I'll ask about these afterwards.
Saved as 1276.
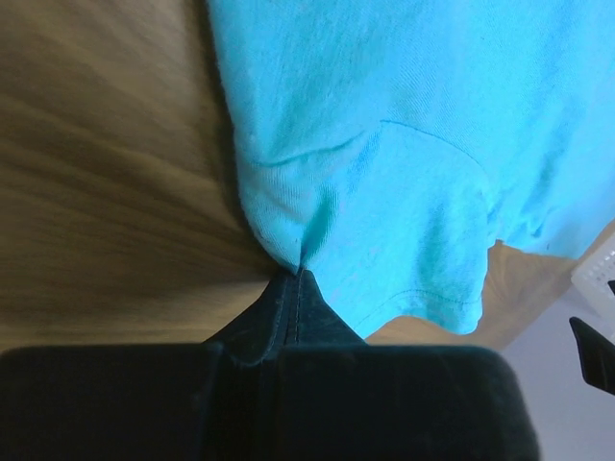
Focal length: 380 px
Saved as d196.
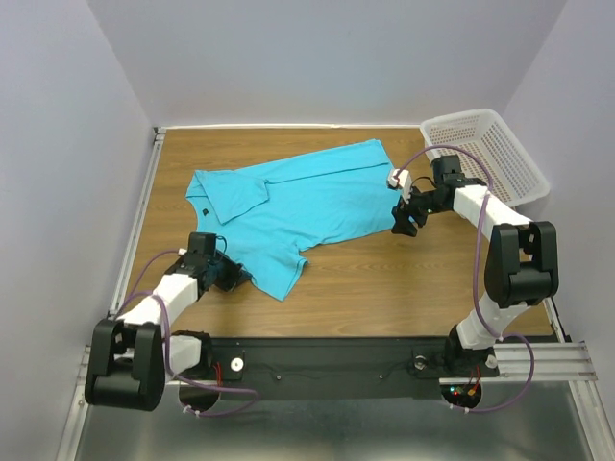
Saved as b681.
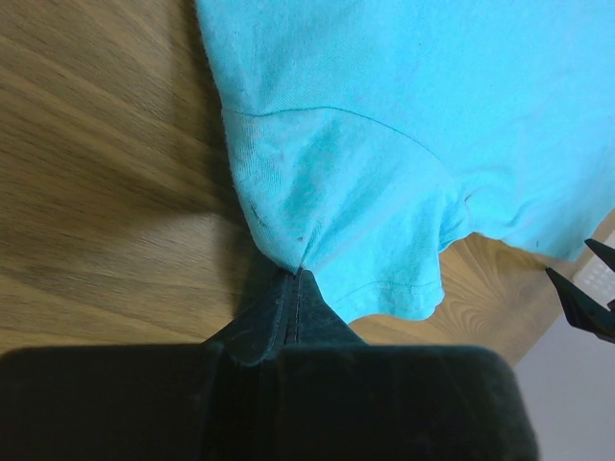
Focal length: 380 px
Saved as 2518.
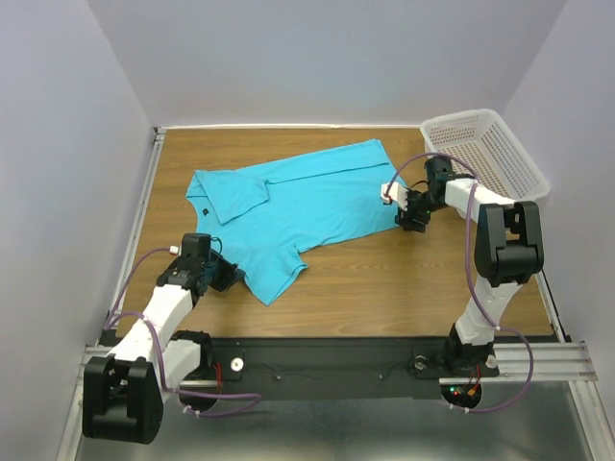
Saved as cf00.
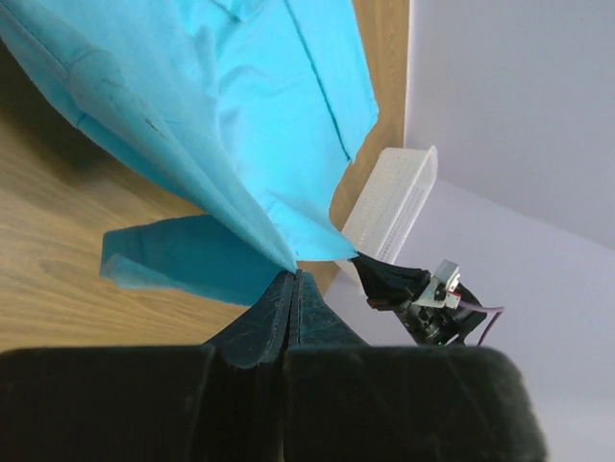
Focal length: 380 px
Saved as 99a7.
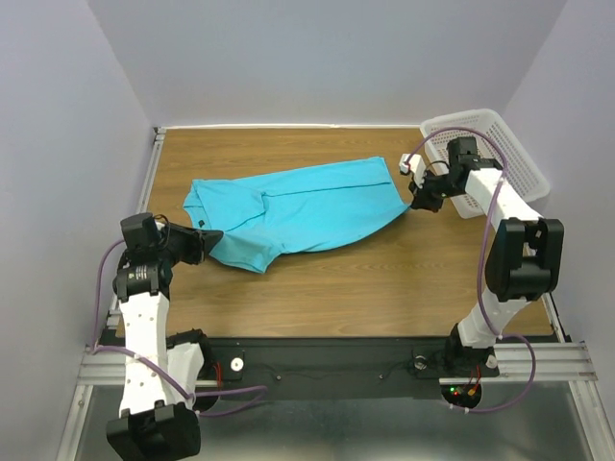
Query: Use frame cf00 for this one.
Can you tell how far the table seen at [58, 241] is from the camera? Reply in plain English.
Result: 10.7 in, roughly.
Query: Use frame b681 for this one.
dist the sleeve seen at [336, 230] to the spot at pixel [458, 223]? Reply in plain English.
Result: Around 4.6 in, point to point.
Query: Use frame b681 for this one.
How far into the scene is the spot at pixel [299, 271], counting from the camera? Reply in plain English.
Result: Its depth is about 5.5 in.
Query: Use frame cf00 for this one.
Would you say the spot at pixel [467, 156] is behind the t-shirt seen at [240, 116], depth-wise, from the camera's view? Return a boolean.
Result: true
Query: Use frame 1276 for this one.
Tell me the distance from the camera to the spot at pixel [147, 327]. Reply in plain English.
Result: Close to 5.0 in.
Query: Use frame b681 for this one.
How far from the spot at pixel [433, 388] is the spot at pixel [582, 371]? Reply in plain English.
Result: 35.8 in
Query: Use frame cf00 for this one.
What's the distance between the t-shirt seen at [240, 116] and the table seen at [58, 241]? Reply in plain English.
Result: Best guess: 7.8 in.
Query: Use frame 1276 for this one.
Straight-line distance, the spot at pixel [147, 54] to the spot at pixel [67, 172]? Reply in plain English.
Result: Straight line: 1.2 in.
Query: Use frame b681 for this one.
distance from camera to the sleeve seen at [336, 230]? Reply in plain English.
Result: Somewhere near 7.3 in.
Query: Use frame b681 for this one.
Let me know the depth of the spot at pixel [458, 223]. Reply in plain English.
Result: Maybe 10.3 in.
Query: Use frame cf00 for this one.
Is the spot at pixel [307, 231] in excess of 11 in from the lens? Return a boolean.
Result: true
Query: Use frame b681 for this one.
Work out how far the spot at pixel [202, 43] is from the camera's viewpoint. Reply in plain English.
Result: 4.6 in or so.
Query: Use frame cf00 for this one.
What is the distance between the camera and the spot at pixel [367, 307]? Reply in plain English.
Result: I'd say 38.6 in.
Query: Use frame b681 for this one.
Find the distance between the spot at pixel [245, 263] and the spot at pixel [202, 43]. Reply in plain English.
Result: 3.7 in or so.
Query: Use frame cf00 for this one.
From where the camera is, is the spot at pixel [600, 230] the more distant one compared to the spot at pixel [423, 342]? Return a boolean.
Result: true
